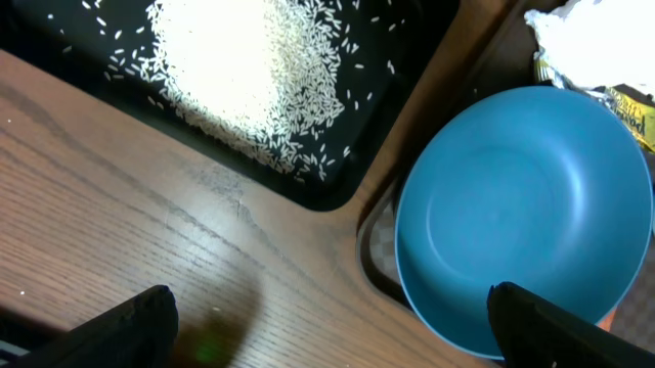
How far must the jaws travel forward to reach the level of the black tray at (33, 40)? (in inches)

about 6.7 inches

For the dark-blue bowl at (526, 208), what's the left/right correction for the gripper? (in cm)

right: 17.0 centimeters

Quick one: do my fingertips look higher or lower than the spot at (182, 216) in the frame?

lower

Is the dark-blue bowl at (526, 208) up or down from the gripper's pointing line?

down

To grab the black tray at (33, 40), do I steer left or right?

left

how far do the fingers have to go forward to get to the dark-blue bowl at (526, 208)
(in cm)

about 17.7 centimeters

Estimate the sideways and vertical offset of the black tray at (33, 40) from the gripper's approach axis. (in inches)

left: 7.9 inches / up: 2.4 inches

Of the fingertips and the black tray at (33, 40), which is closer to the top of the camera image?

the black tray at (33, 40)

